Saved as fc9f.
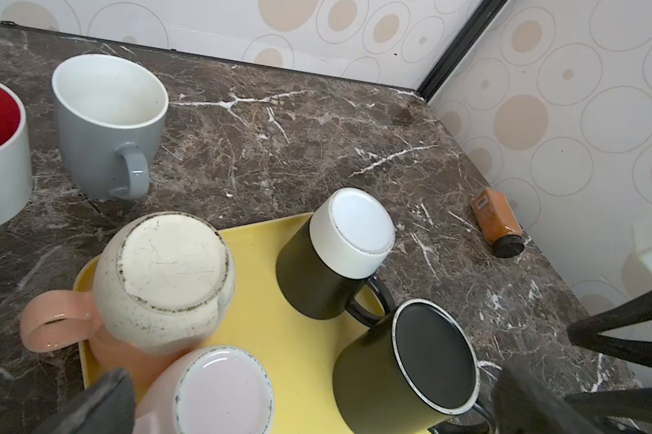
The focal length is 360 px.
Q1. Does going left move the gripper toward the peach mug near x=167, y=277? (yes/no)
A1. Yes

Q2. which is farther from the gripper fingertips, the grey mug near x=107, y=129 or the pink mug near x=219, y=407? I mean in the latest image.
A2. The grey mug

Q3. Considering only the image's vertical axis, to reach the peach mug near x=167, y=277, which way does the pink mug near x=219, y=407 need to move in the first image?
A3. Up

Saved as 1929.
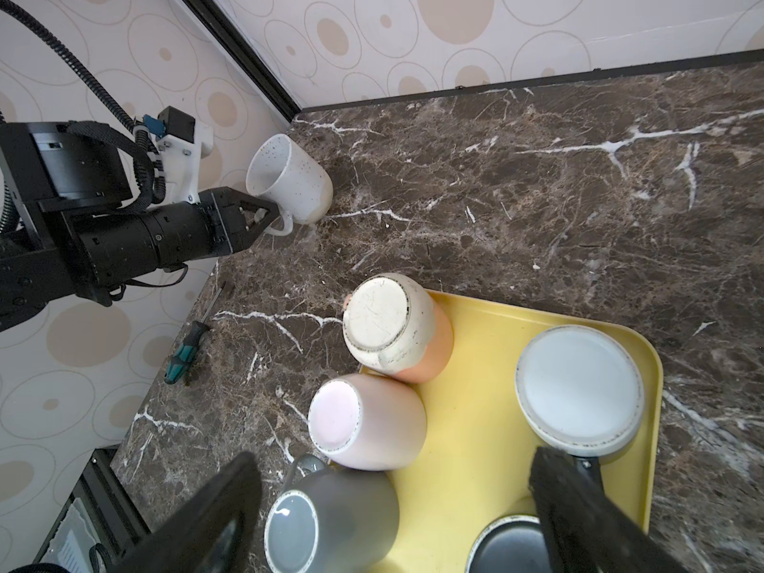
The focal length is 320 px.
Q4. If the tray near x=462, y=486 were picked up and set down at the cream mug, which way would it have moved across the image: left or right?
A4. Left

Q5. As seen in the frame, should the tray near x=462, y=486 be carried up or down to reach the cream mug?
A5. Up

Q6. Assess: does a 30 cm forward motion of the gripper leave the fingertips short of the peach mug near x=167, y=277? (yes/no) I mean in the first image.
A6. No

